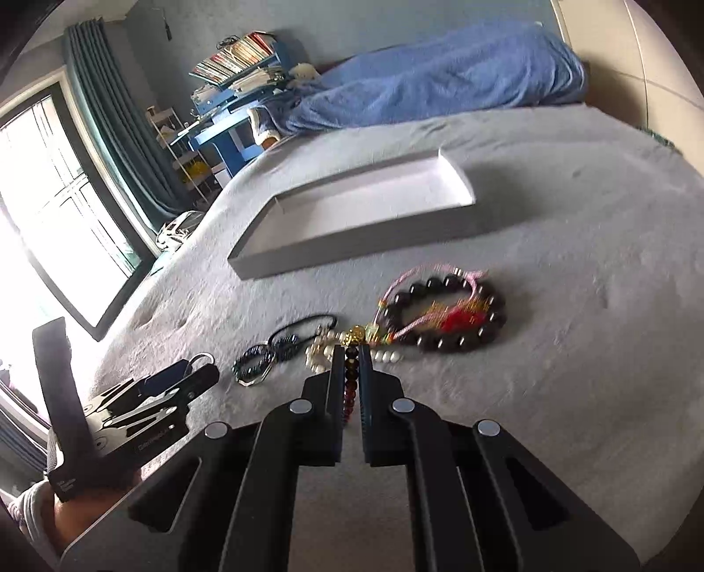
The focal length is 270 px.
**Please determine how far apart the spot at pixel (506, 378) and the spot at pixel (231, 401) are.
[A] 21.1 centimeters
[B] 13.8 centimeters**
[A]

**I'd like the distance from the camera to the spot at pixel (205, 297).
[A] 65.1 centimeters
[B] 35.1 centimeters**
[B]

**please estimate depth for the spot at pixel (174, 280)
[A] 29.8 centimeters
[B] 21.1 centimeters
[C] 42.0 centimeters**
[C]

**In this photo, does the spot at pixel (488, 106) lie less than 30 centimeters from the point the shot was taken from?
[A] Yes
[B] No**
[B]

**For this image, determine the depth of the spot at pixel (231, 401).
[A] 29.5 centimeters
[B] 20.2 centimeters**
[B]

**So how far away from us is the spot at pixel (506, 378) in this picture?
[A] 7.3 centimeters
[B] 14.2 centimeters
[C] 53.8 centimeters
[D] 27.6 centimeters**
[B]

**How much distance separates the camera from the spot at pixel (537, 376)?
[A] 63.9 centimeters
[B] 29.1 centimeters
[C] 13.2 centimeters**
[C]

